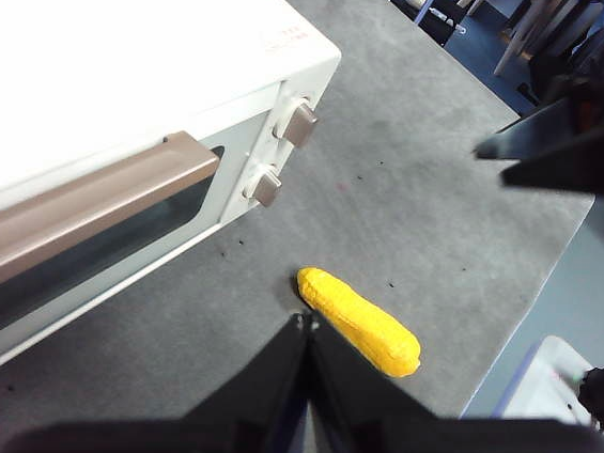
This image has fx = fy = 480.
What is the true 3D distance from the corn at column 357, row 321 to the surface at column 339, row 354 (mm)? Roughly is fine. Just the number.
335
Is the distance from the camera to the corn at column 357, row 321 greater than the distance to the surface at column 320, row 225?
no
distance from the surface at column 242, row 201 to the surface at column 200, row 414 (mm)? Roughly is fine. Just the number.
354
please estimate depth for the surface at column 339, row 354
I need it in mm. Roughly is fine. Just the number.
101
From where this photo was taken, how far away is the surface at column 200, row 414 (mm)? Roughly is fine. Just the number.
81
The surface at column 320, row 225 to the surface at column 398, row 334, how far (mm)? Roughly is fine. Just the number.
150
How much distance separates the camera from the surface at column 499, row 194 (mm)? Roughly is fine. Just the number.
689
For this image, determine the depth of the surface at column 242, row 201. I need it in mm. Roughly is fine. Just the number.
429
